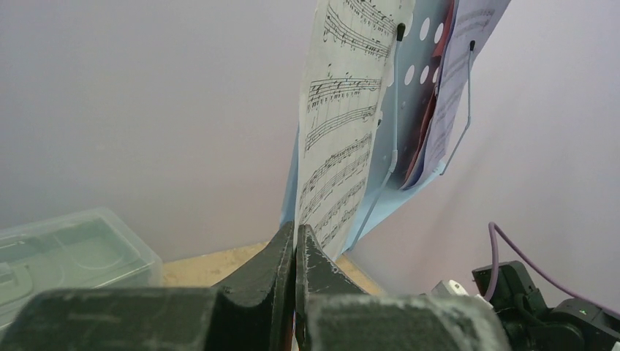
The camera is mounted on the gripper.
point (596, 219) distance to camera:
23.3in
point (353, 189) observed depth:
9.5in
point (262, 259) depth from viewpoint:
3.8in
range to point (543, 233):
25.8in
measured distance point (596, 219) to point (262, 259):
29.2in
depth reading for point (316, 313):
1.3in
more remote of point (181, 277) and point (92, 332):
point (181, 277)
